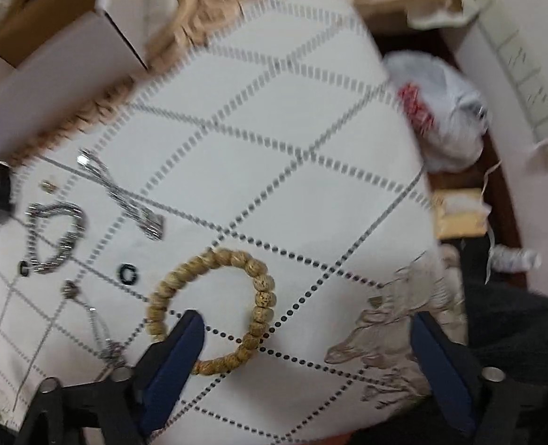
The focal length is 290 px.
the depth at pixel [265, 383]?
15.5 cm
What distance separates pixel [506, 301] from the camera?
17.1 cm
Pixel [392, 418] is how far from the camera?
14.7 cm
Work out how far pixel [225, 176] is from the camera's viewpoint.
16.9 cm
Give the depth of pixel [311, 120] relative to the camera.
16.9 cm
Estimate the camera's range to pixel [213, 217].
16.7 cm
